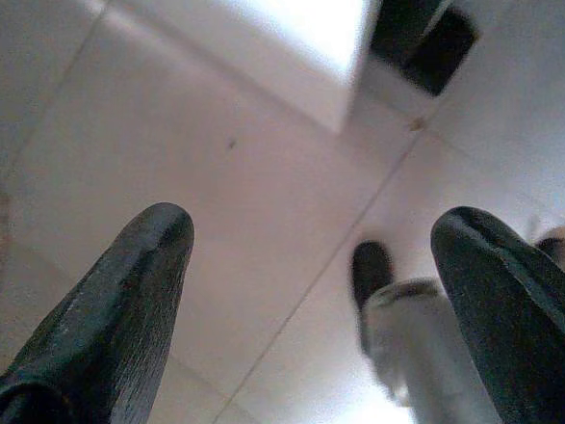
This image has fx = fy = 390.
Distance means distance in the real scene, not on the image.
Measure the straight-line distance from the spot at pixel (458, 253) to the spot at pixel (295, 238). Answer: Measured point to point, the spot at pixel (458, 253) and the spot at pixel (295, 238) are 22.1 inches apart.
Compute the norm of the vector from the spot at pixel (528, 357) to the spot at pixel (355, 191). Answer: distance from the spot at pixel (528, 357) to the spot at pixel (355, 191) is roughly 22.8 inches
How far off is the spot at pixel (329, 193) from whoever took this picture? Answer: Along the camera's viewing axis, the spot at pixel (329, 193) is 25.2 inches out.
